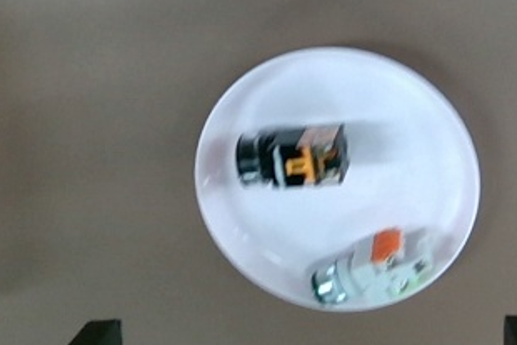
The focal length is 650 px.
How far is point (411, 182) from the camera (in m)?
0.424
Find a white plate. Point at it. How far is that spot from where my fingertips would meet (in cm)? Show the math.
Where the fingertips would meet: pixel (313, 329), depth ≈ 16.4 cm
White plate: pixel (412, 179), depth ≈ 42.3 cm
Ahead = object depth - fingertip depth = 42.3 - 16.4 = 25.9 cm
Right of the fingertips ≈ 4.8 cm
Down from the fingertips ≈ -0.4 cm
Distance = √(ahead² + right² + down²) = √(25.9² + 4.8² + (-0.4)²) = 26.3 cm
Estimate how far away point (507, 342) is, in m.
0.143
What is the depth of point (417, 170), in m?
0.421
